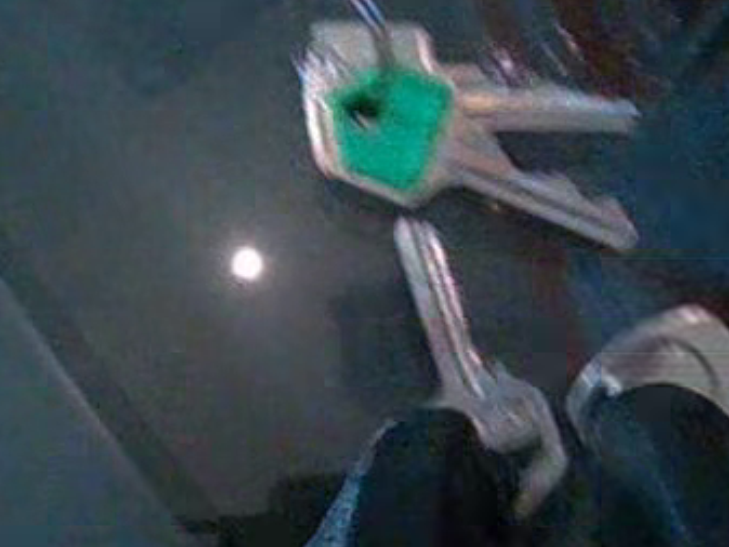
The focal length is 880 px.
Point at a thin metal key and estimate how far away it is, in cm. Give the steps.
Location: (509, 411)
Opposite edges: (402, 267), (549, 492)
Span in the image = √((549 − 402)² + (492 − 267)²) = 269 px
Real span ≈ 3.7 cm
Depth = focal length × real span ÷ span in the image = 880 × 3.7 ÷ 269 = 12.1 cm
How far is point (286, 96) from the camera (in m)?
0.131
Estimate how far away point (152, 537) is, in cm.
11.8
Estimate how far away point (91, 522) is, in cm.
11.8
